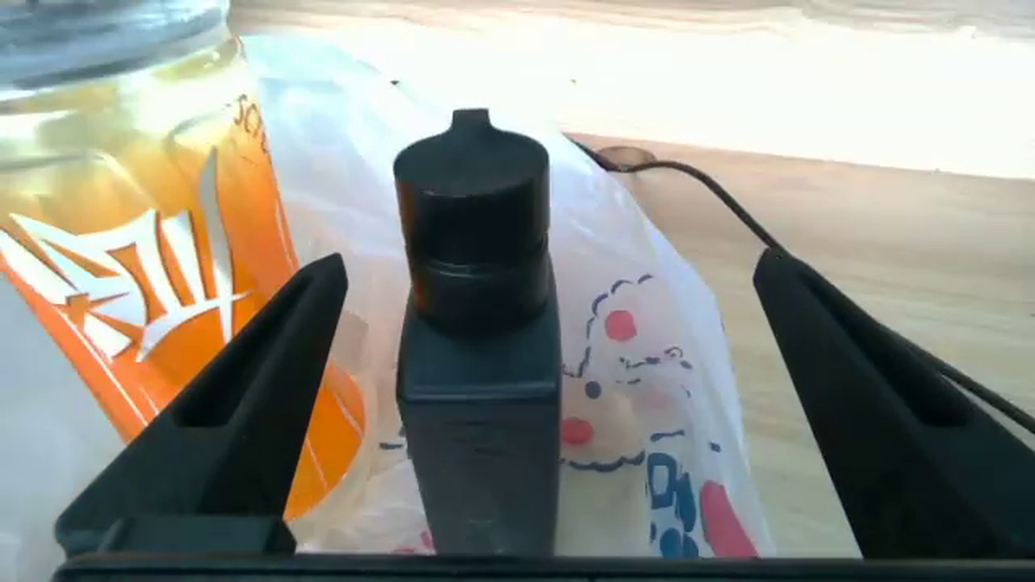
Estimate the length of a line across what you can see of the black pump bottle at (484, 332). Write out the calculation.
Actual size ≈ 3.5 cm
Edge pixels: (403, 333), (558, 332)
Size in the image = √((558 - 403)² + (333 - 332)²) = 155 px
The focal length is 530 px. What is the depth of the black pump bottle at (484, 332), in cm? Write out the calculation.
Depth = focal length × actual size / size in the image = 530 × 3.5 / 155 = 12.0 cm
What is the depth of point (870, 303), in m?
0.281
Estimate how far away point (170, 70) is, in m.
0.096
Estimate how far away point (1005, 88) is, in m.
0.342
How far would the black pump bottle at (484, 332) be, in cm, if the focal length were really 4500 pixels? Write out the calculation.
Depth = focal length × actual size / size in the image = 4500 × 3.5 / 155 = 101.6 cm
